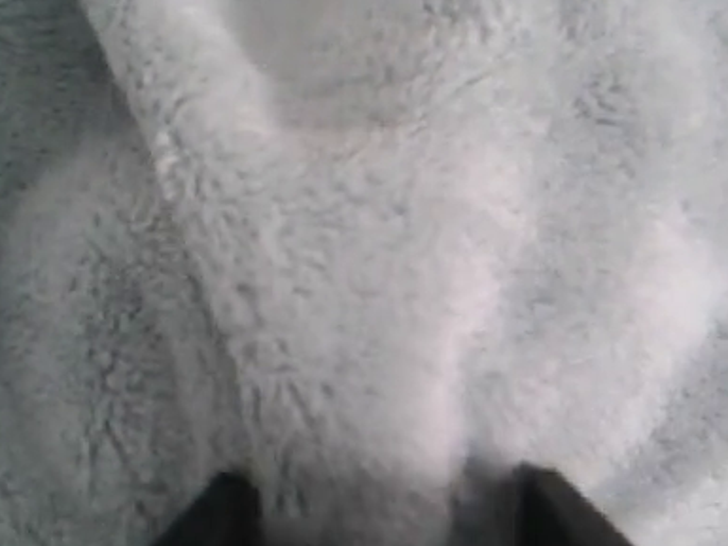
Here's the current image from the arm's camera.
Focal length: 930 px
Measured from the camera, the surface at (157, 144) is 11.5 cm away.
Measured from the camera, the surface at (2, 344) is 13.5 cm away.
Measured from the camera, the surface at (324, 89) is 12.4 cm away.
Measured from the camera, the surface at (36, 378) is 13.3 cm away.
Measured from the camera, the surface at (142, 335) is 12.7 cm away.
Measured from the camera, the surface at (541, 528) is 10.4 cm away.
